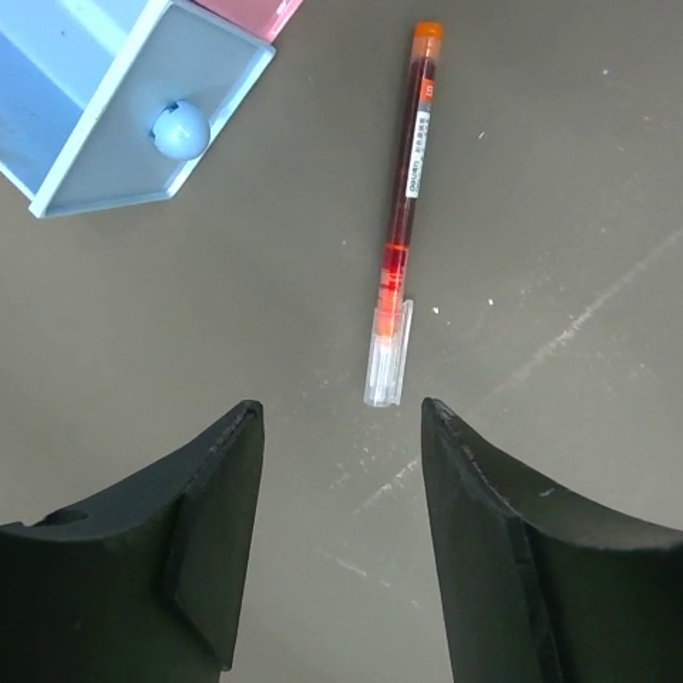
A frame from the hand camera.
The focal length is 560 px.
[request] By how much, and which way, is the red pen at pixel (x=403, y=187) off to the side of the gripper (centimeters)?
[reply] Right by 2.3 cm.
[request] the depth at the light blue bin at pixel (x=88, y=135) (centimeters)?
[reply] 15.3 cm.
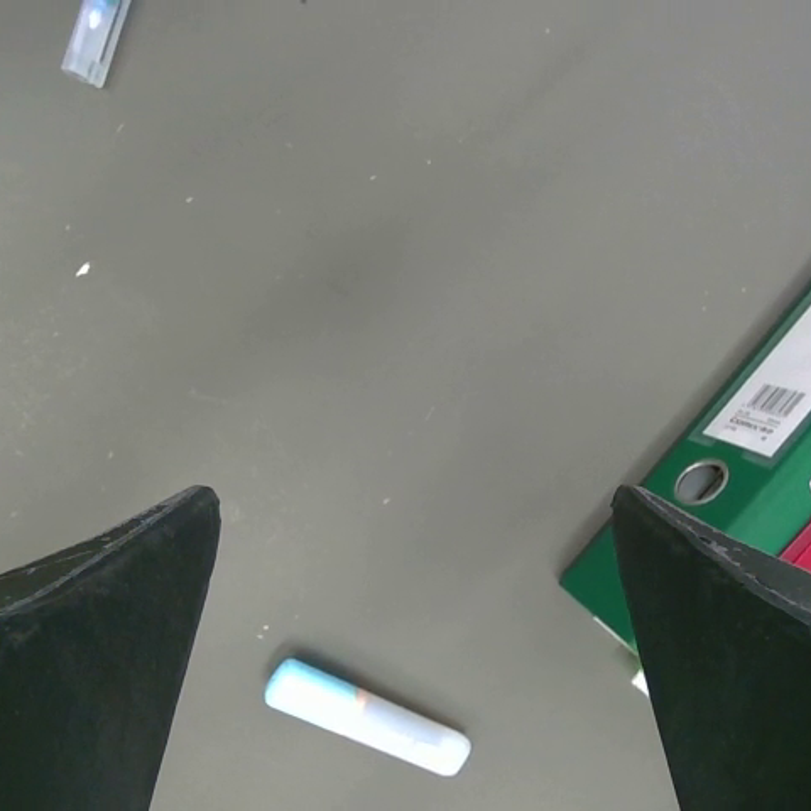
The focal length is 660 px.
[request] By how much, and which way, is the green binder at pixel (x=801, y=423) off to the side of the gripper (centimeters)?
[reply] Right by 18.5 cm.
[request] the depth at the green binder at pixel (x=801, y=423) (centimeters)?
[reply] 32.1 cm.
